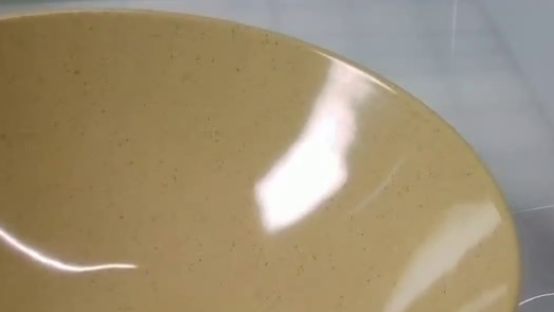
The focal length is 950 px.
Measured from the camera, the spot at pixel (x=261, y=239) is 14.5 in away.
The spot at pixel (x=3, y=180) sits 14.2 in from the camera.
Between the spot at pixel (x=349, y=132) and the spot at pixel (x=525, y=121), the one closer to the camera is the spot at pixel (x=349, y=132).
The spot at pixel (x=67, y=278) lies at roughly 14.2 in from the camera.
